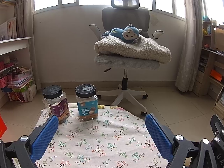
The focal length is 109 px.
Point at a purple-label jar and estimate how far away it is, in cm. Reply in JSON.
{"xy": [56, 104], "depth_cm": 44.4}
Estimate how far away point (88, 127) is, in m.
0.470
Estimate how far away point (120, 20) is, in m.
0.987
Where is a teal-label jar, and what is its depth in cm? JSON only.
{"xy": [86, 105], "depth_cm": 47.4}
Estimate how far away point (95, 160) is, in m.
0.320
